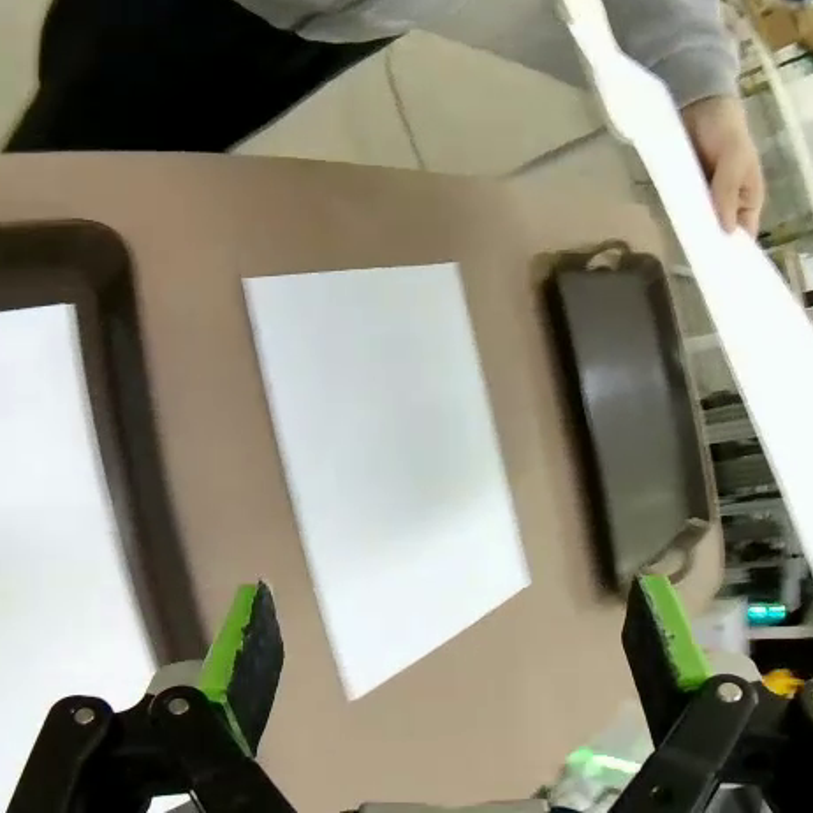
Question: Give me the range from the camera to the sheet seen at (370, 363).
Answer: Around 46.6 cm

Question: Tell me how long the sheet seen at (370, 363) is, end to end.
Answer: Around 29.6 cm

